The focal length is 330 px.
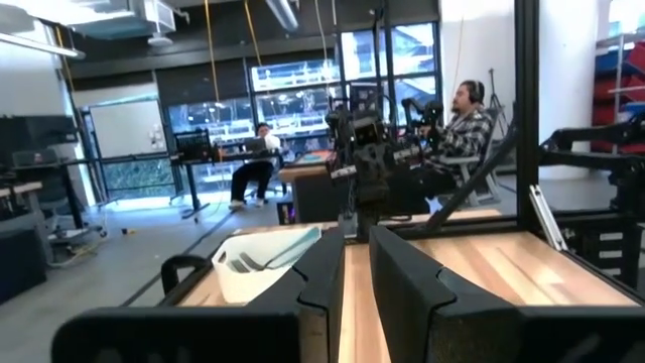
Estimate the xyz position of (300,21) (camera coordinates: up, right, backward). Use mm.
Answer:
(2230, -341, -4452)

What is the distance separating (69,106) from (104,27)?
4.327ft

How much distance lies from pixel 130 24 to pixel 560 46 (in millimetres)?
5116

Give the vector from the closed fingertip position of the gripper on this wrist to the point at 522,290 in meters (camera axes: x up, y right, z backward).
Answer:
(-0.149, 0.302, -0.404)

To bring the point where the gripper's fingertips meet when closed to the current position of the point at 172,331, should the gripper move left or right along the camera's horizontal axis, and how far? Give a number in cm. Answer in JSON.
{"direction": "left", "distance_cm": 2.7}

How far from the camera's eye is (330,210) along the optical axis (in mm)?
2038

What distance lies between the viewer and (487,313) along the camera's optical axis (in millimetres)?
43

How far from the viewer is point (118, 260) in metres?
3.11

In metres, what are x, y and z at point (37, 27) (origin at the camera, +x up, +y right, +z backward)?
(1.991, -3.654, -4.111)

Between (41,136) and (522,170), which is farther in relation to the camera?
(41,136)

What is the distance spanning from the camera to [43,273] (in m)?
2.81

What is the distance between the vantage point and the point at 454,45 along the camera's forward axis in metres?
4.51

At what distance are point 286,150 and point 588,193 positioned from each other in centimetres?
345.4

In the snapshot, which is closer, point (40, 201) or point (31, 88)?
point (40, 201)

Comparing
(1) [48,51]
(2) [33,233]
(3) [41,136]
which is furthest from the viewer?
(1) [48,51]

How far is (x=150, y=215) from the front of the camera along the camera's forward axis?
4.49 metres

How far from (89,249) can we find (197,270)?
11.490ft

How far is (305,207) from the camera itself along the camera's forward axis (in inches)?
81.23

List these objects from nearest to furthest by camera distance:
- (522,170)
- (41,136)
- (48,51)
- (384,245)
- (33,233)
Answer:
(384,245), (522,170), (33,233), (41,136), (48,51)

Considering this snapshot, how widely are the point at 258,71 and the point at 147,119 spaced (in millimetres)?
1788

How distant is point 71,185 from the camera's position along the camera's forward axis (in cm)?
363.5

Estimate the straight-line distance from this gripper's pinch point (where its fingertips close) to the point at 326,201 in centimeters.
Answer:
192.4

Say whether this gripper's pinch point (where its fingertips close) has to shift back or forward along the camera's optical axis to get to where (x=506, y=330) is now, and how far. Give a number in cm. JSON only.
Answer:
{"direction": "back", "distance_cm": 7.1}

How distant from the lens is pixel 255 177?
4377mm

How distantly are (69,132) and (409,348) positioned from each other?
4544mm

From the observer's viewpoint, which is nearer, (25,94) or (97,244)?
(97,244)

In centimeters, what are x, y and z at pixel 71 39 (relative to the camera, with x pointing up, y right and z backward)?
(203.0, -357.1, -453.0)
